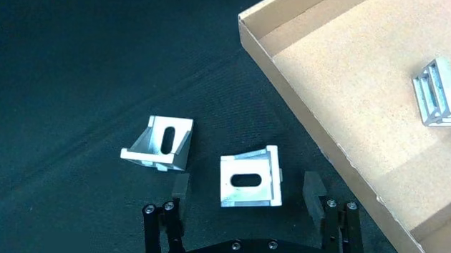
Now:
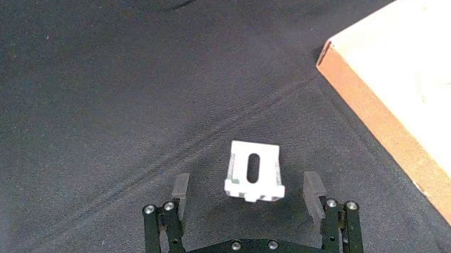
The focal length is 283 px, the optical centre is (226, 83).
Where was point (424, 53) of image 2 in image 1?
[353, 24]
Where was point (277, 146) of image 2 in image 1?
[193, 119]
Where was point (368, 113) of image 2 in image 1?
[281, 85]
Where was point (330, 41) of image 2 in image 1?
[239, 16]
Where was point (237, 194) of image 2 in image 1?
[136, 162]
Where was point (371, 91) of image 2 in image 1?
[275, 61]
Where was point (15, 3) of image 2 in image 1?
out of view
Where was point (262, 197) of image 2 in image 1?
[162, 165]
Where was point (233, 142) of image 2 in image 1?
[152, 117]
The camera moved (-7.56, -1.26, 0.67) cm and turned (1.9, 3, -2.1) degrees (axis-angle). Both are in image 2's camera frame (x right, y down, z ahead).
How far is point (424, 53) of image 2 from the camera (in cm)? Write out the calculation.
Same point in image 1: (353, 24)
Lens distortion: small
Without the rotation = (353, 24) rotated by (-1.9, -3, 2.1) degrees = (337, 39)
Parallax in x = 337 − 424 = -87 px
Pixels from centre = 337 − 226 = 111 px
Depth = (focal length × move right − pixels from centre × move ahead) / parallax = (283 × (-7.56) − 111 × 0.67) / (-87) = (-2139.48 − 74.37) / (-87) = -2213.85 / (-87) = 25.4 cm
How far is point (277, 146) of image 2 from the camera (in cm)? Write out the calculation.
Same point in image 1: (193, 119)
Lens distortion: small
Without the rotation = (193, 119) rotated by (-1.9, -3, 2.1) degrees = (176, 127)
Parallax in x = 176 − 277 = -101 px
Pixels from centre = 176 − 226 = -50 px
Depth = (focal length × move right − pixels from centre × move ahead) / parallax = (283 × (-7.56) − (-50) × 0.67) / (-101) = (-2139.48 − (-33.5)) / (-101) = -2105.98 / (-101) = 20.9 cm
